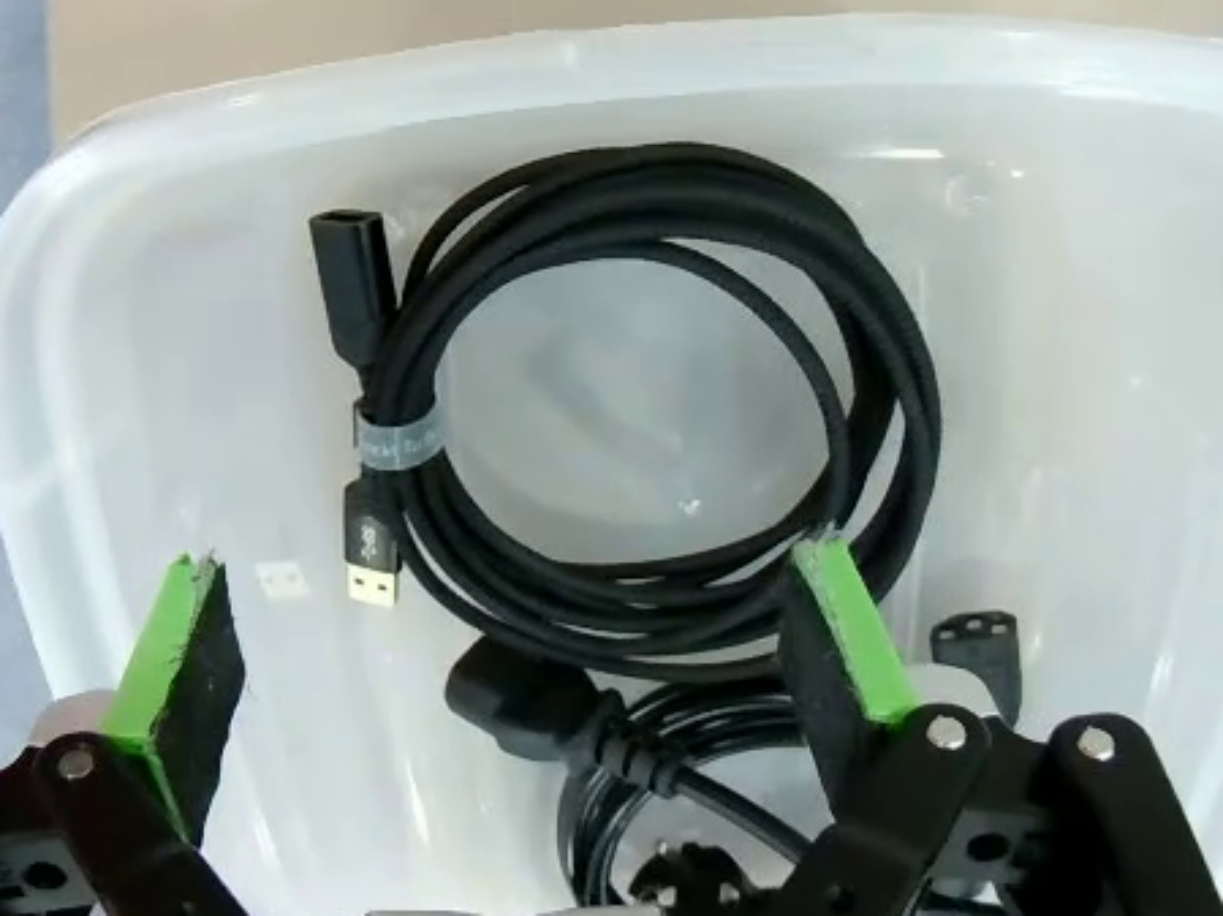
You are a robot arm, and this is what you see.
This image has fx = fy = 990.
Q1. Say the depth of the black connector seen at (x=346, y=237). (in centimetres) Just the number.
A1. 20.1

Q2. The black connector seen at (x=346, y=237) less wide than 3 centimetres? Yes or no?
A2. yes

